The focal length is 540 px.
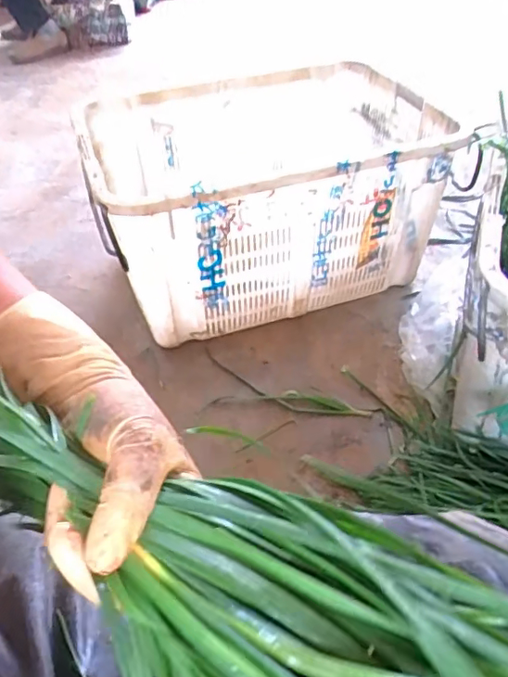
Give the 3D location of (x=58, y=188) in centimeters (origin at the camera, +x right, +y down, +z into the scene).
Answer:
(-53.8, -41.3, 147.9)

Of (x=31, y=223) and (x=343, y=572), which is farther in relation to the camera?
(x=31, y=223)

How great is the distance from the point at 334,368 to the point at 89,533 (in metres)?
0.825

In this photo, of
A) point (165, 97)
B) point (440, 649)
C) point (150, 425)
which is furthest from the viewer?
point (165, 97)

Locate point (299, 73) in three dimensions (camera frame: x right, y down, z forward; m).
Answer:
(0.101, -0.582, 1.180)

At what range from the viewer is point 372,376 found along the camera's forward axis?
1012 mm

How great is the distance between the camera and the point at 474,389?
2.513ft

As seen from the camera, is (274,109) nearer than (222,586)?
No

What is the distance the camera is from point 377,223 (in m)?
0.986

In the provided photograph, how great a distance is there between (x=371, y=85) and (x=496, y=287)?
736 millimetres

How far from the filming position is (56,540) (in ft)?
0.760

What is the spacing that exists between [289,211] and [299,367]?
0.947ft

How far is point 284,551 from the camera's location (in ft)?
0.748

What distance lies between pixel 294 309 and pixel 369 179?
11.73 inches

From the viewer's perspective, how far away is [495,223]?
2.297 ft

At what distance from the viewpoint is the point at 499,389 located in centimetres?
73.5

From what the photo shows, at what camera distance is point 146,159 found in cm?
119.9

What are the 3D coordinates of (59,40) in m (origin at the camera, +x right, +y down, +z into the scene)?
(-0.668, -1.025, 1.844)

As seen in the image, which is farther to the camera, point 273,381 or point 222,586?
point 273,381

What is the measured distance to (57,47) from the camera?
1.902m

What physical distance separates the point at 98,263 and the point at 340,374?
621 mm

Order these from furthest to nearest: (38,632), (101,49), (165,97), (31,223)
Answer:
(101,49)
(31,223)
(165,97)
(38,632)

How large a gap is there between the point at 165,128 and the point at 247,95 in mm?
190
